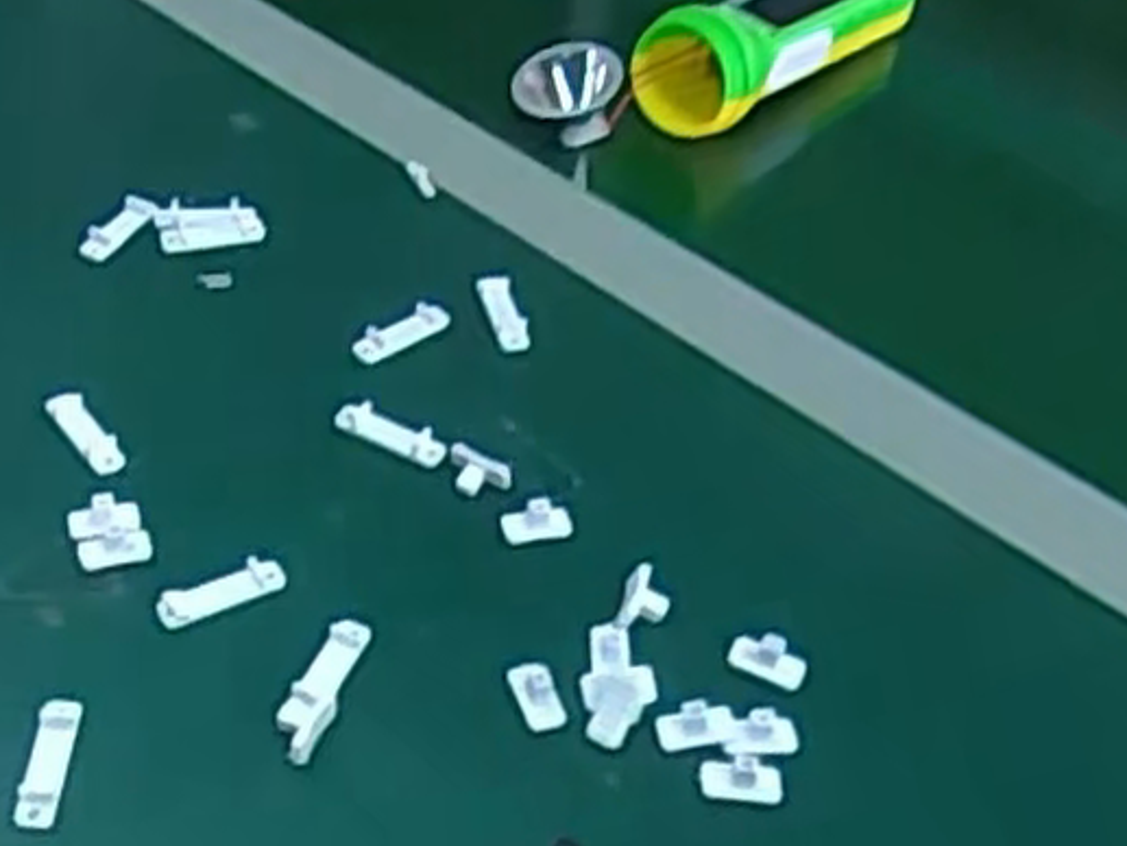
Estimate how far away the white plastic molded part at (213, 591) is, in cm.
44.6
